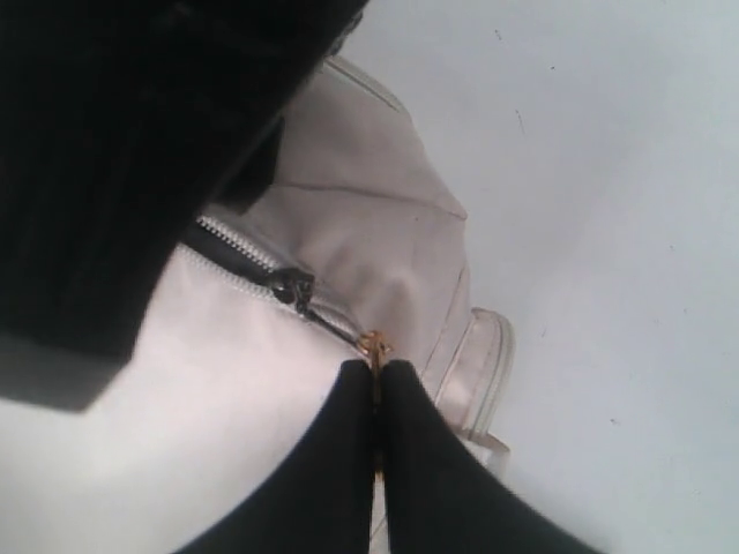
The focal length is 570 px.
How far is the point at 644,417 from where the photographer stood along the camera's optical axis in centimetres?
34.9

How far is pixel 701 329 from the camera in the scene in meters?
0.360

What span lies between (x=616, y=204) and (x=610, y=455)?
6.25 inches

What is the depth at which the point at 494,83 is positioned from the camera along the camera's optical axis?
40.4 cm

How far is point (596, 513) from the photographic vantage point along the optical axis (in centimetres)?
33.7

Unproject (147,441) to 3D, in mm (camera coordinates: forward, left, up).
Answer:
(245, 94, -81)

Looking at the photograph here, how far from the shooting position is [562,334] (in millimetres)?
361

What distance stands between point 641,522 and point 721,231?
189 mm

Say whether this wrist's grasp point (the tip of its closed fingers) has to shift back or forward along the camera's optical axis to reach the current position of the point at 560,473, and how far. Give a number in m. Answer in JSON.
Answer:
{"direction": "forward", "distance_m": 0.223}

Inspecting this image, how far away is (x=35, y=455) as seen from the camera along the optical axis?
34.8cm

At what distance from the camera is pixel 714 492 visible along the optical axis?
338mm

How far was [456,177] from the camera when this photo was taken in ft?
1.273

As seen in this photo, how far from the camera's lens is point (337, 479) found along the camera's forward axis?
74mm

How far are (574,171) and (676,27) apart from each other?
0.447 ft

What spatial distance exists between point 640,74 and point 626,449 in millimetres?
253

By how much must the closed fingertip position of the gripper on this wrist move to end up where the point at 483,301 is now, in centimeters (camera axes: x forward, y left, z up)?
(24.8, -7.3, -0.1)

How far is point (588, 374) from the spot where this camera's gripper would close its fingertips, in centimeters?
27.5

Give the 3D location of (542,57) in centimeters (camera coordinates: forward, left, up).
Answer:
(40.8, -12.4, 13.8)

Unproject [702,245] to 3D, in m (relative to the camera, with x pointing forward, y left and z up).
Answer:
(0.373, -0.217, 0.004)

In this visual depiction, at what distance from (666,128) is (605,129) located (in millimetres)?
41

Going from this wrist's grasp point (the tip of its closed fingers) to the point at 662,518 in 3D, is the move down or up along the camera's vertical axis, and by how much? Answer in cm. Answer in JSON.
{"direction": "down", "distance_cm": 12.5}

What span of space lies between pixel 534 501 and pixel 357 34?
1.090 ft
